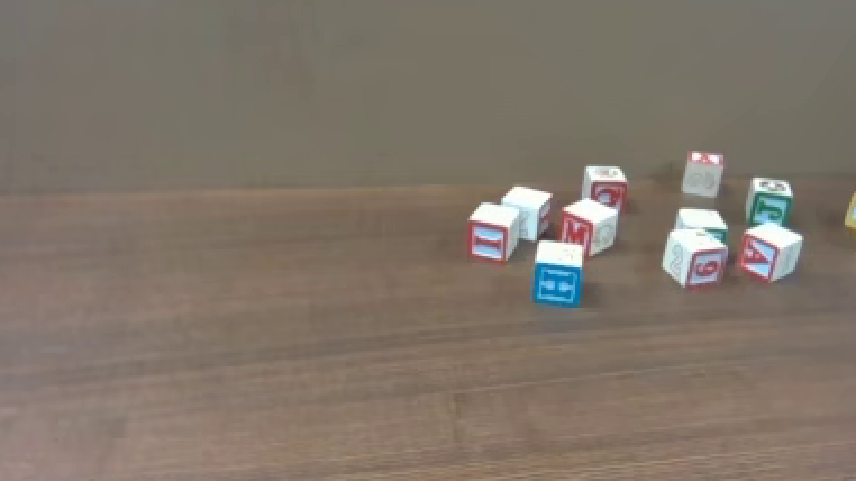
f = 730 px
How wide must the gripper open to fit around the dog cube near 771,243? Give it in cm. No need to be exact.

Around 4 cm, I'd say.

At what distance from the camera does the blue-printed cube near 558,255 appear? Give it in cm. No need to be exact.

47 cm from the camera.

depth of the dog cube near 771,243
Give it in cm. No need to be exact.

I'd say 50 cm.

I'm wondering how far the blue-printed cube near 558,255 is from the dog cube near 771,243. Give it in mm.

Just about 156 mm.

